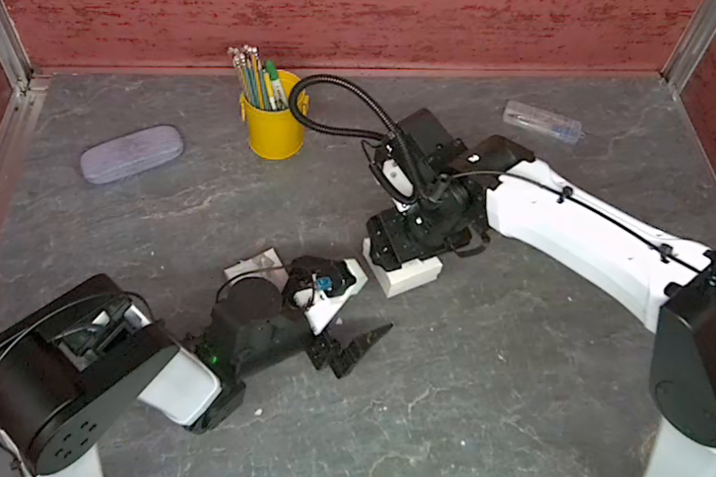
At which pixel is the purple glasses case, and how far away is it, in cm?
(129, 152), 107.4 cm
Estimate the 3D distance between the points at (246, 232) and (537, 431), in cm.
47.6
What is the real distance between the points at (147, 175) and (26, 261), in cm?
21.6
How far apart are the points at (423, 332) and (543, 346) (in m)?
0.160
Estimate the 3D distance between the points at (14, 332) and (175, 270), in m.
0.489
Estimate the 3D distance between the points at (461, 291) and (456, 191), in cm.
38.1
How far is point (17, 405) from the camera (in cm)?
47.1
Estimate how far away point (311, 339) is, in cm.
79.6
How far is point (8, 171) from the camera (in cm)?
113.4
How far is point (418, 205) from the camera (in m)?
0.763
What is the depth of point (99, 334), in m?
0.553
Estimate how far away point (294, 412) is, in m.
0.864
